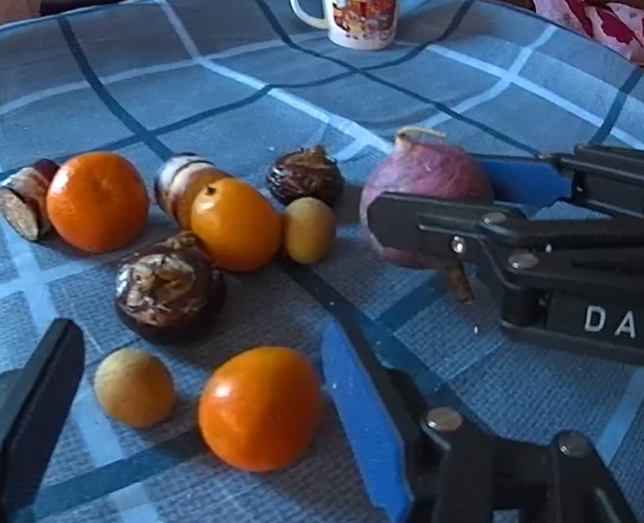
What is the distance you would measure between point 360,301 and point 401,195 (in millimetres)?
59

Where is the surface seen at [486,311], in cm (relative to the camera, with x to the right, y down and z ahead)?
(7.2, 2.2, 19.5)

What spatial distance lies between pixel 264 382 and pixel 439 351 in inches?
3.13

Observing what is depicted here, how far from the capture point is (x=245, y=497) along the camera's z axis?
129 mm

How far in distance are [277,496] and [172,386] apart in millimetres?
49

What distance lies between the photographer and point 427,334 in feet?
0.602

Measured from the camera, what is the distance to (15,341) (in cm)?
15.6

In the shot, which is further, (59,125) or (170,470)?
(59,125)

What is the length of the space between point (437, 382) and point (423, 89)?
28.8 cm

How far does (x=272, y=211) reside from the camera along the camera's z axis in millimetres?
195

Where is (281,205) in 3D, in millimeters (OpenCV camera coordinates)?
(-21, -28, 240)

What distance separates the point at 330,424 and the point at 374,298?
0.202ft

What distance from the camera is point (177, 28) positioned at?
398 mm

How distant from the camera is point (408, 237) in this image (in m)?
0.153

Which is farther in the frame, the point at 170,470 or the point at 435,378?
the point at 435,378

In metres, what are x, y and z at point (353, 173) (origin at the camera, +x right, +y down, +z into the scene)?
(0.019, -0.049, 0.267)

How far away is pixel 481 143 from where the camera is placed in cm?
31.2

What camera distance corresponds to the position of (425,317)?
7.47 inches

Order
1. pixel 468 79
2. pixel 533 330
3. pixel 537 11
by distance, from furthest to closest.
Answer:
pixel 537 11
pixel 468 79
pixel 533 330

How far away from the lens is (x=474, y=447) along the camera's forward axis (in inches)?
2.97

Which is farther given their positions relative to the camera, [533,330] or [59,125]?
[59,125]

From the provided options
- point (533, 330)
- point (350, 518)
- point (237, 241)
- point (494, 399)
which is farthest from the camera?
point (237, 241)

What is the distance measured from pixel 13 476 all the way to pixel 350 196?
0.701 ft
